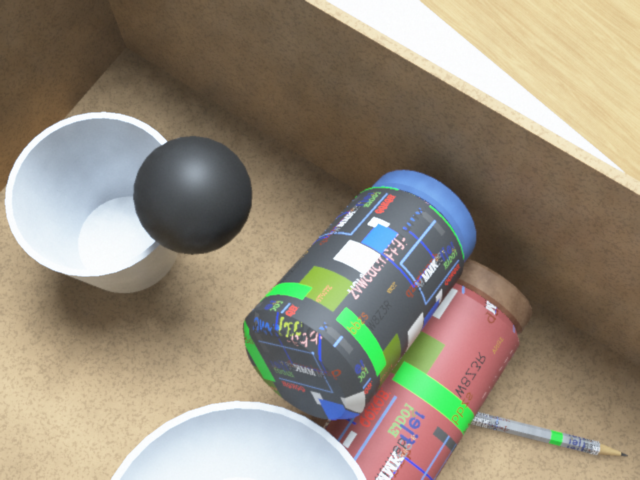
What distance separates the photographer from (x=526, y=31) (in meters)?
1.29

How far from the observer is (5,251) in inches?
19.61

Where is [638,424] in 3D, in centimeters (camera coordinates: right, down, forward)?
(18.2, 10.5, 47.0)

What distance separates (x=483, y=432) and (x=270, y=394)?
0.12 metres

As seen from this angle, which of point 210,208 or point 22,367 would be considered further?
point 22,367

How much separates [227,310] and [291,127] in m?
0.12

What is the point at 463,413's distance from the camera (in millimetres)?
412

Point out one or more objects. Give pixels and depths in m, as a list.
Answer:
- cup [87, 202]: 0.494 m

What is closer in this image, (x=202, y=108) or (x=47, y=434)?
(x=47, y=434)

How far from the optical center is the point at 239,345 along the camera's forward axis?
48.1 centimetres

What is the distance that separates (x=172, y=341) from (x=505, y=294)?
194 millimetres

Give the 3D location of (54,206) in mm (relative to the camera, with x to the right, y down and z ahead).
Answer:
(-150, -19, 466)

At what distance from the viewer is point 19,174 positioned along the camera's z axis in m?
0.43

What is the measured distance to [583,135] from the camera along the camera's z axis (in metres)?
1.23

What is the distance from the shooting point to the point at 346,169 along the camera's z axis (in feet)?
1.63

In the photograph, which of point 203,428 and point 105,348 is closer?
point 203,428

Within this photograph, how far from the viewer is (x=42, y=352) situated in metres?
0.48

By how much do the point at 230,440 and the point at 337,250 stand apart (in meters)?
0.11
